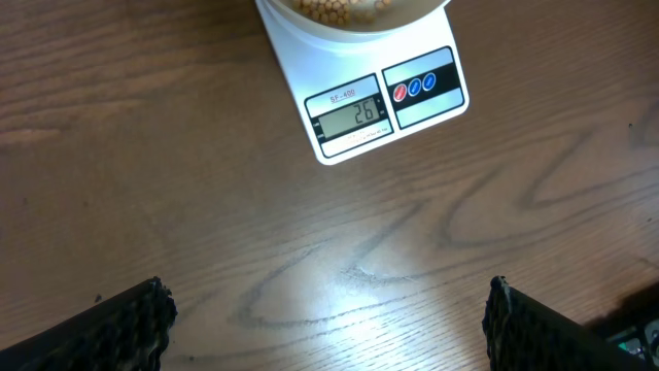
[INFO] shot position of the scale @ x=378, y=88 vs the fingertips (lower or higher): higher
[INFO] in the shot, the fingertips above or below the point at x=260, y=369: above
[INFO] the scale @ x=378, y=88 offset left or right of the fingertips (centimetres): right by 4
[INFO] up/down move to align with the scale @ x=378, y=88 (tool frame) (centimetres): up by 2
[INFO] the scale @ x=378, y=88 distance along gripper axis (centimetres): 23
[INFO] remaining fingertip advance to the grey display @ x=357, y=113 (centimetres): 22
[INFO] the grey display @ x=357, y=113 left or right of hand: right
